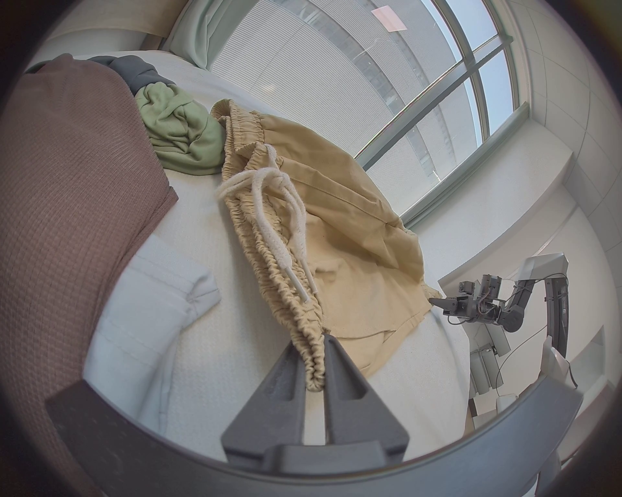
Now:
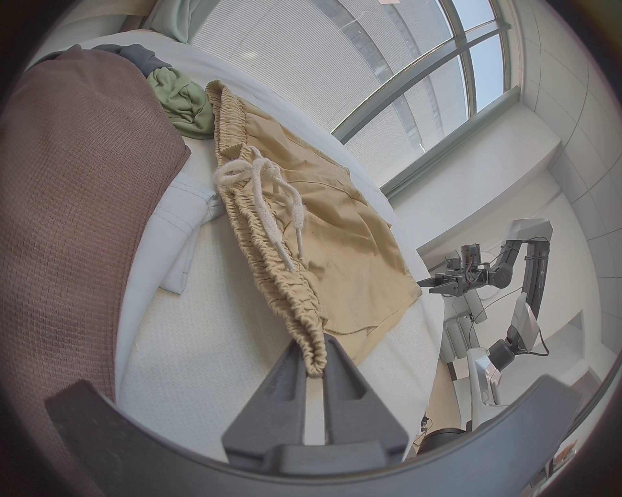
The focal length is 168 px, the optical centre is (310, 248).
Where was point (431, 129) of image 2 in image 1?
[444, 156]
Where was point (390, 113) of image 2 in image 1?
[403, 143]
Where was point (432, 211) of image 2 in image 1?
[451, 241]
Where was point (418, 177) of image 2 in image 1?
[435, 207]
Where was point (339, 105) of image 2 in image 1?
[354, 137]
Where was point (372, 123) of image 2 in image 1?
[387, 155]
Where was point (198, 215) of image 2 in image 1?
[172, 320]
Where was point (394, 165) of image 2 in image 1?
[410, 196]
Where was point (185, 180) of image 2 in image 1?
[158, 247]
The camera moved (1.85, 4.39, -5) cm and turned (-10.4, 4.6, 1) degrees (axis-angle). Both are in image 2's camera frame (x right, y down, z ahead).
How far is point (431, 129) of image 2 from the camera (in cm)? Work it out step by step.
Match in image 1: (444, 156)
Lens distortion: too large to triangulate
Estimated depth: about 134.3 cm
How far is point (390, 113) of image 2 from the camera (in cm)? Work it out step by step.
Match in image 1: (403, 143)
Lens distortion: too large to triangulate
Estimated depth: about 114.1 cm
